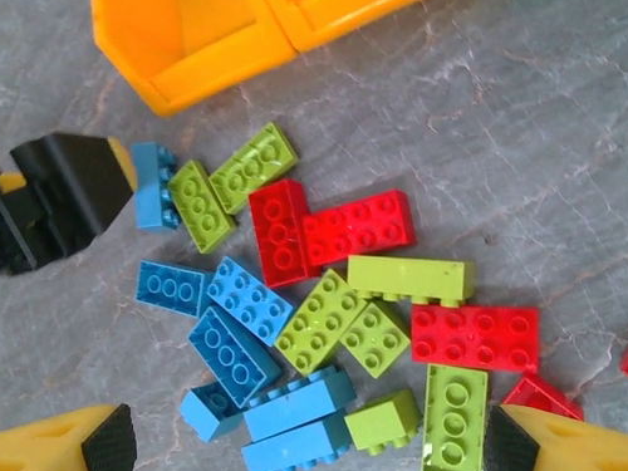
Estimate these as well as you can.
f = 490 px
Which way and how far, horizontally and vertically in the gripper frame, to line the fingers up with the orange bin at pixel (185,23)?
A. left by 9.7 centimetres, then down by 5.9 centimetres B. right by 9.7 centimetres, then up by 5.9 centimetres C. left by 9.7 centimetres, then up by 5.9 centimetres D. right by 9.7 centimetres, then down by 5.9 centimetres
C
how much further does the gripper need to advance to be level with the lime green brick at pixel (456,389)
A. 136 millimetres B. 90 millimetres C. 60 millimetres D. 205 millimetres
A
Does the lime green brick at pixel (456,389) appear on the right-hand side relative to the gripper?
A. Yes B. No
A
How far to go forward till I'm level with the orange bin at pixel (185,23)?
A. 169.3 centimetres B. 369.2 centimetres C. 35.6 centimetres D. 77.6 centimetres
C
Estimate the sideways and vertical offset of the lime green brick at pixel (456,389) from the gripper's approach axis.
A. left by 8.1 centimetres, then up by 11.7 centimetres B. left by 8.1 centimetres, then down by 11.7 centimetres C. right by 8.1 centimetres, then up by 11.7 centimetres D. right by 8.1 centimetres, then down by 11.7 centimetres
D
